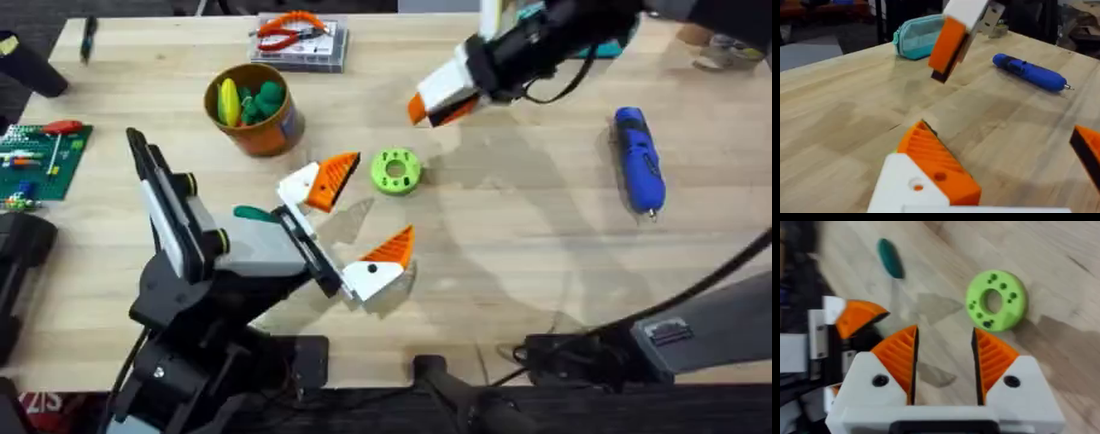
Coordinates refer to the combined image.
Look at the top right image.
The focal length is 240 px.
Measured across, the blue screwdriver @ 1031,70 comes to 0.05 metres.
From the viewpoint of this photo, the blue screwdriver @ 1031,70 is 0.62 metres away.
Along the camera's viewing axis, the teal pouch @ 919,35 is 0.66 metres out.
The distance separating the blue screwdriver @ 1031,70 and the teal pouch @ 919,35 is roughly 0.31 metres.
